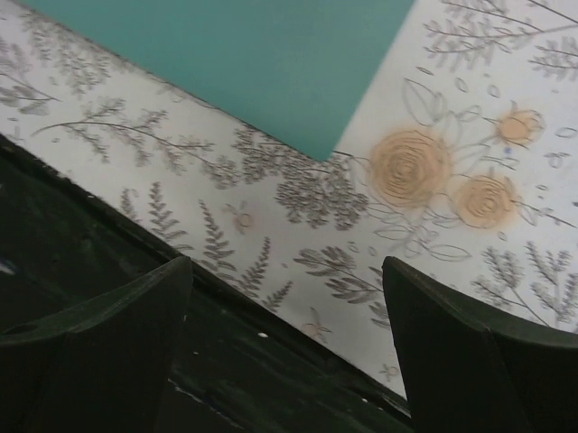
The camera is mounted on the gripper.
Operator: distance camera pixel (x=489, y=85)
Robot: Approx. 16.9 cm
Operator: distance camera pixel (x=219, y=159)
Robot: Approx. 19.6 cm
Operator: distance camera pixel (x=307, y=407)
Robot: Approx. 21.3 cm
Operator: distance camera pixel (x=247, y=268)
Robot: Approx. 20.4 cm
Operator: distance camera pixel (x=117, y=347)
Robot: Approx. 8.6 cm
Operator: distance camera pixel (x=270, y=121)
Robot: Approx. 18.8 cm
